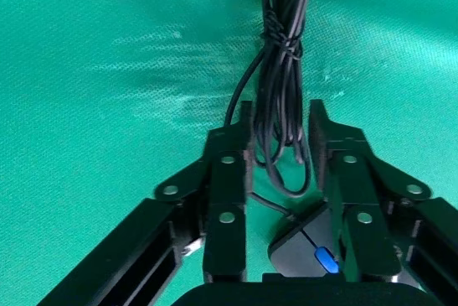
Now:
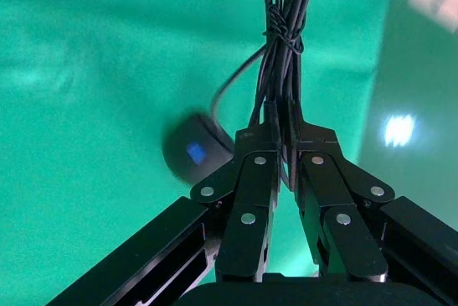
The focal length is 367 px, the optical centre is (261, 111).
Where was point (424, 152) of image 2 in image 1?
out of view
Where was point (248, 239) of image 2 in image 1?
on the gripper
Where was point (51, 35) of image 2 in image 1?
[206, 20]
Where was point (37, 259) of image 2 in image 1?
out of view
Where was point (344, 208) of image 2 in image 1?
on the gripper
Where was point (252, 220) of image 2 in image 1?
on the gripper
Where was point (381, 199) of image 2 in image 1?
on the gripper
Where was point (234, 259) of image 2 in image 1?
on the gripper
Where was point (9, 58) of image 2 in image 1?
[133, 61]
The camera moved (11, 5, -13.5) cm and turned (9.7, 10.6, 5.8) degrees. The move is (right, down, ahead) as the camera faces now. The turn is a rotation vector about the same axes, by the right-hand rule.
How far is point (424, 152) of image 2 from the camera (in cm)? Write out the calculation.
Same point in image 1: out of view, so can't triangulate
Depth by eye ≈ 49.0 cm
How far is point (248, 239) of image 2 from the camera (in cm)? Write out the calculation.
Same point in image 1: it moves with the camera, so can't triangulate
Depth by eye ≈ 8.3 cm
